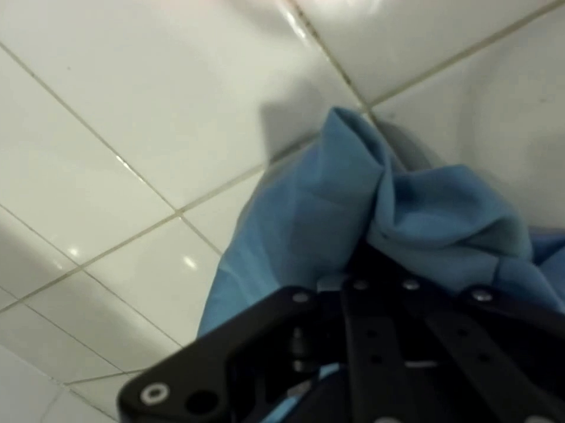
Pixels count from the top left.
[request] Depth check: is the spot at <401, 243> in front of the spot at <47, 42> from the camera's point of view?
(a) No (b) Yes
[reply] (b) Yes
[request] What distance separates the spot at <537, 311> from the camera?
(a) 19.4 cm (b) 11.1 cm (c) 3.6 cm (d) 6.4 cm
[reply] (b) 11.1 cm
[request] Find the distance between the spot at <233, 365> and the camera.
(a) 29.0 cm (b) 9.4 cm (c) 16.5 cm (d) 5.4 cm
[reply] (b) 9.4 cm
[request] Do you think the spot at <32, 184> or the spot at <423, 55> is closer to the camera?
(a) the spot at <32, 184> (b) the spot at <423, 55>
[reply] (b) the spot at <423, 55>
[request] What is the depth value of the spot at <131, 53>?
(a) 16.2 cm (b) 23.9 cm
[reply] (a) 16.2 cm
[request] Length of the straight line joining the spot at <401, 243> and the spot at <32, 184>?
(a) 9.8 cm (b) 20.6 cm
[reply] (b) 20.6 cm
